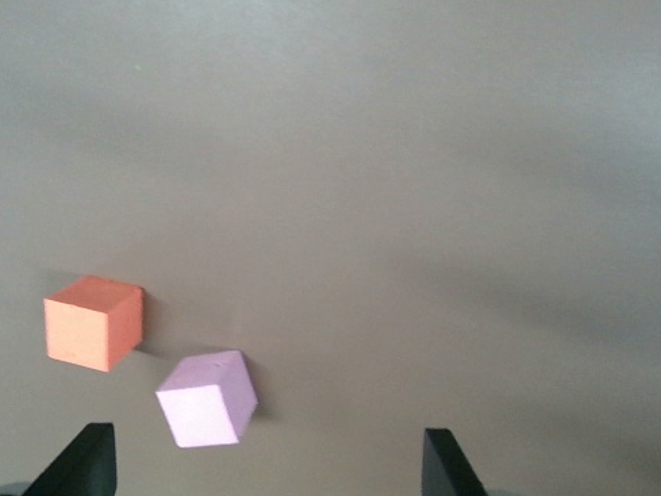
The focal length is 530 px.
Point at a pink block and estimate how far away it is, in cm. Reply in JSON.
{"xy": [207, 399], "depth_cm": 45.0}
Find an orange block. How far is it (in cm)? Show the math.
Location: (92, 318)
Edge pixels: (46, 323), (142, 323)
Apparent size = 142 − 46 = 96 px
Physical size ≈ 8.5 cm
Depth = focal length × physical size / apparent size = 530 × 8.5 / 96 = 46.9 cm
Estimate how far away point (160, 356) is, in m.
0.52
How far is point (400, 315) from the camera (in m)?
0.45
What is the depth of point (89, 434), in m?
0.14
